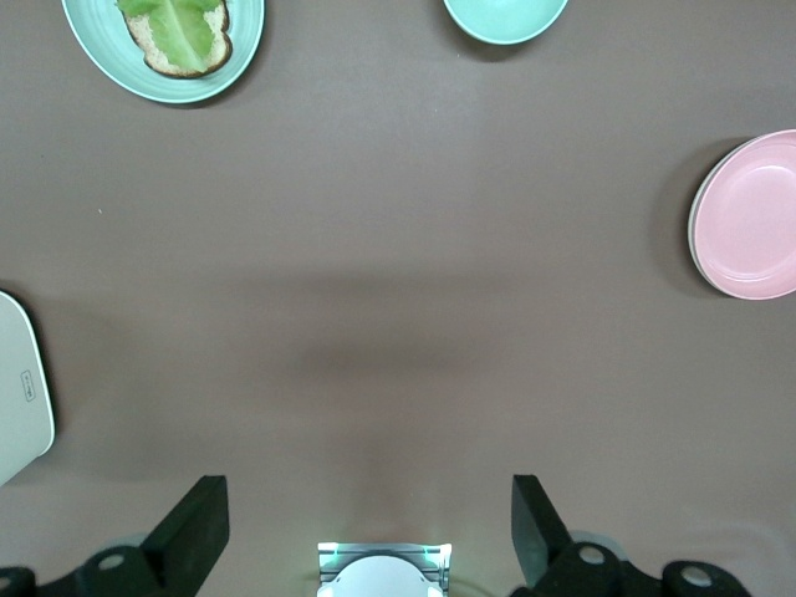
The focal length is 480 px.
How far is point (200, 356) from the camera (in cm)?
61.4
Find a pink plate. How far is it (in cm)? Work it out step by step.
Pixel: (753, 212)
Opposite edges: (741, 144), (741, 299)
Span in pixels = 299 - 144 = 155 px
True span ≈ 18.6 cm
Distance = focal length × true span / span in pixels = 480 × 18.6 / 155 = 57.6 cm
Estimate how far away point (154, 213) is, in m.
0.562
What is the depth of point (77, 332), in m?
0.600
